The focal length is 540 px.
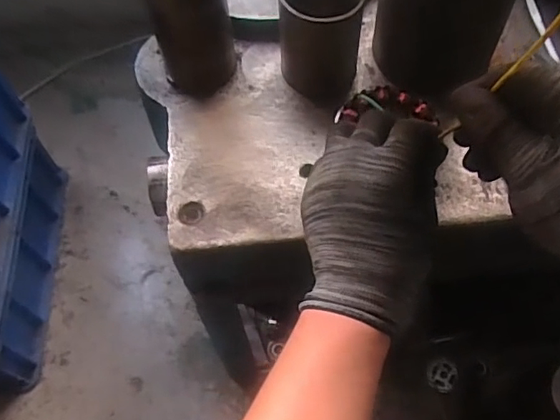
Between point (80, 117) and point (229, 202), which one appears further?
point (80, 117)

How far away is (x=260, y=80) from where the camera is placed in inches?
20.09

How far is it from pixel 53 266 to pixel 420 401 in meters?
0.617

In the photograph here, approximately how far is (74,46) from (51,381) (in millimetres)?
806

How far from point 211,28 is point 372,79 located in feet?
0.501

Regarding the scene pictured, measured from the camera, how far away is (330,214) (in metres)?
0.348

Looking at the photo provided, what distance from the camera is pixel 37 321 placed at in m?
0.852

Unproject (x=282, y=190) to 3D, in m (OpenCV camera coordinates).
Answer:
(0.003, -0.016, 0.450)

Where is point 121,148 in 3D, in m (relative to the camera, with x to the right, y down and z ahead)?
(-0.292, -0.112, 1.052)

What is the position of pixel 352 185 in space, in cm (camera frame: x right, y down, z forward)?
(4.5, -1.5, 33.4)

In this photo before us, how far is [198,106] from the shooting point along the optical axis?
50.1 centimetres

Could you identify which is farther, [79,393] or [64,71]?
[64,71]

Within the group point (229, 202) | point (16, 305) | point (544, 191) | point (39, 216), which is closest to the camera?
point (544, 191)

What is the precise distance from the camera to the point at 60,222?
942 millimetres

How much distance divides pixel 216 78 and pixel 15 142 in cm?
46.9

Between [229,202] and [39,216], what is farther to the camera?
[39,216]

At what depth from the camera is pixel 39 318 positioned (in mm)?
855

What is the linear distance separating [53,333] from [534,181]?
782mm

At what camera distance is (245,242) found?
0.429 m

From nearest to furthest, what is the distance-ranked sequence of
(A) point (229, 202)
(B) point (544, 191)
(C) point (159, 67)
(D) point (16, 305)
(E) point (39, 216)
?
(B) point (544, 191)
(A) point (229, 202)
(C) point (159, 67)
(D) point (16, 305)
(E) point (39, 216)

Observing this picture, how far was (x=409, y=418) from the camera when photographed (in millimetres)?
772

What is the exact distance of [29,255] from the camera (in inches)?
33.52

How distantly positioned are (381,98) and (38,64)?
0.994 m
